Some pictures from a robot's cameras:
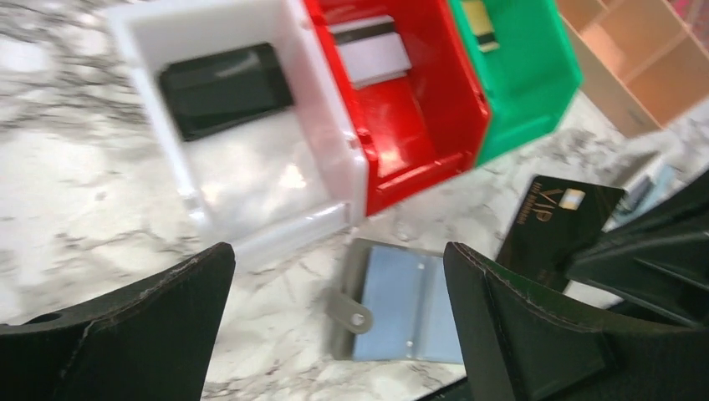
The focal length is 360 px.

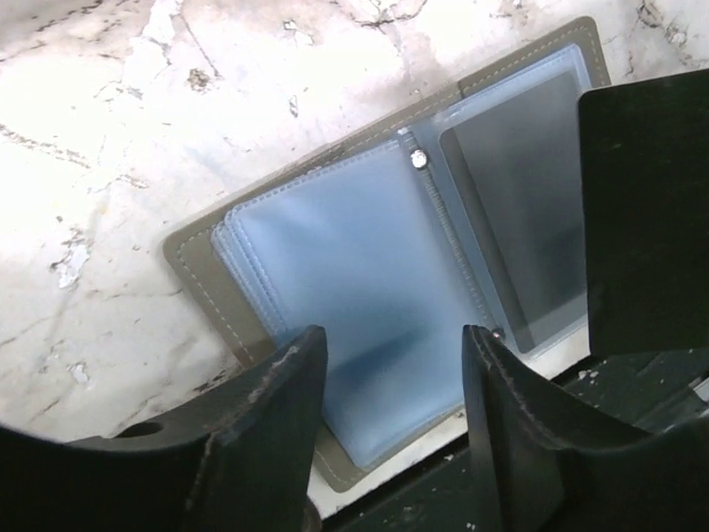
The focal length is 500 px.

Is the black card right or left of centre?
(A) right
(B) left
A
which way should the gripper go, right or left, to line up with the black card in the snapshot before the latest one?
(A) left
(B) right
B
